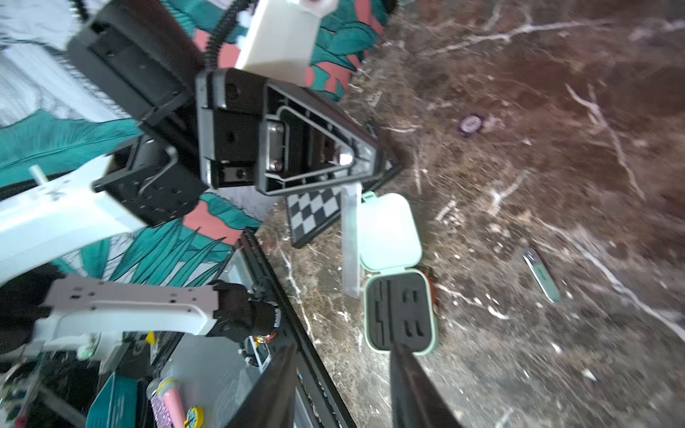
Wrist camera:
Are my fingertips within 800 mm of the small purple sticker at (471, 123)? Yes.
